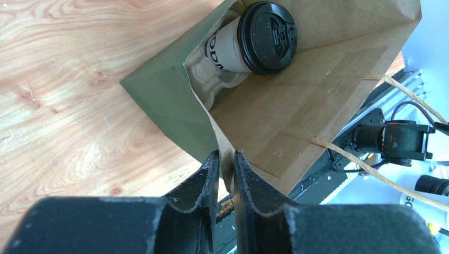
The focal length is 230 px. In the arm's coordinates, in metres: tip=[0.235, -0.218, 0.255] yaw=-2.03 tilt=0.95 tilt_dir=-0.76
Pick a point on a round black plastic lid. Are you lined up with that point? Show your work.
Round black plastic lid: at (267, 34)
Spot straight below the gripper: (168, 138)
Gap right in the picture ~ 0.095 m
Gap up in the picture ~ 0.134 m
Picture right, in the arm's axes = (cos(yaw), sin(yaw)) = (cos(-2.03), sin(-2.03)) = (-0.443, -0.896)
Picture up, in the arm's axes = (-sin(yaw), cos(yaw)) = (0.896, -0.443)
Move = gap right * picture right + gap up * picture up = 0.095 * (-0.443, -0.896) + 0.134 * (0.896, -0.443) = (0.078, -0.144) m
Target = tip + move = (0.235, -0.218) + (0.078, -0.144) = (0.313, -0.362) m
Distance to move = sqrt(0.078**2 + (-0.144)**2) = 0.164 m
Lined up (within 0.02 m)? 0.164 >= 0.02, so no
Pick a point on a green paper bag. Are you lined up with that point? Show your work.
Green paper bag: at (294, 106)
Spot straight below the gripper: (168, 138)
Gap right in the picture ~ 0.095 m
Gap up in the picture ~ 0.042 m
Picture right, in the arm's axes = (cos(yaw), sin(yaw)) = (cos(-2.03), sin(-2.03)) = (-0.443, -0.896)
Picture up, in the arm's axes = (-sin(yaw), cos(yaw)) = (0.896, -0.443)
Move = gap right * picture right + gap up * picture up = 0.095 * (-0.443, -0.896) + 0.042 * (0.896, -0.443) = (-0.004, -0.104) m
Target = tip + move = (0.235, -0.218) + (-0.004, -0.104) = (0.231, -0.322) m
Distance to move = sqrt((-0.004)**2 + (-0.104)**2) = 0.104 m
Lined up (within 0.02 m)? 0.104 >= 0.02, so no
